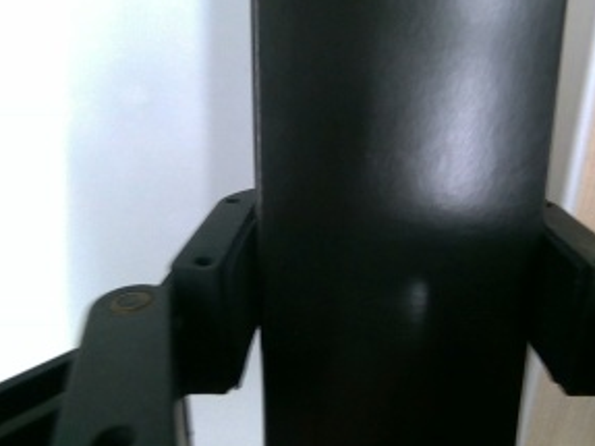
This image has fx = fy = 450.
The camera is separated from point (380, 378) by 8.7 cm.
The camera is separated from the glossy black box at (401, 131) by 8.0 cm.
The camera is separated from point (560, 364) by 7.6 cm.
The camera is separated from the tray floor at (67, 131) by 13.6 cm.
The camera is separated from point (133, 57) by 12.9 cm.
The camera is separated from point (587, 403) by 13.5 cm.
